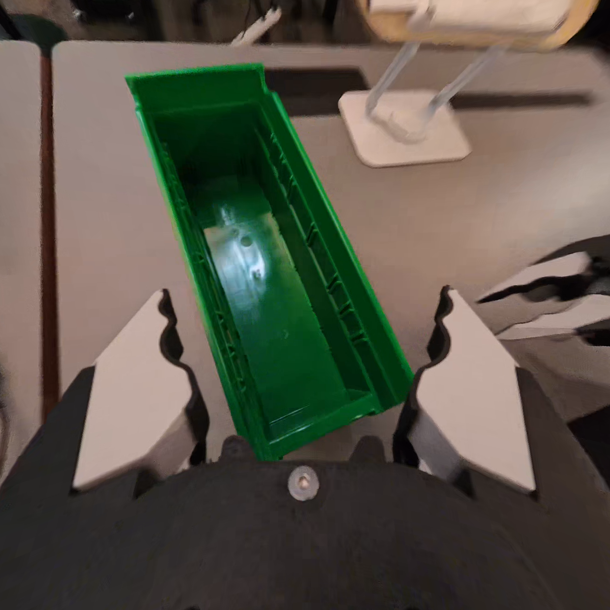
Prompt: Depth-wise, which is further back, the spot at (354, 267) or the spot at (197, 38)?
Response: The spot at (197, 38)

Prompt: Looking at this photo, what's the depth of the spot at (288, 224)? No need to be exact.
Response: About 12 inches

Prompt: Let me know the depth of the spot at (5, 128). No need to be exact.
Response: About 14 inches

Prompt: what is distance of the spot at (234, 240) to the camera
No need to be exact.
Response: About 12 inches

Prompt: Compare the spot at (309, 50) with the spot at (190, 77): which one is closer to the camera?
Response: The spot at (190, 77)

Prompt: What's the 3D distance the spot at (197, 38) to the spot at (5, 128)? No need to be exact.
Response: About 64 inches

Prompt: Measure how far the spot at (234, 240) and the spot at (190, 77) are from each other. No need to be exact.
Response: About 6 inches

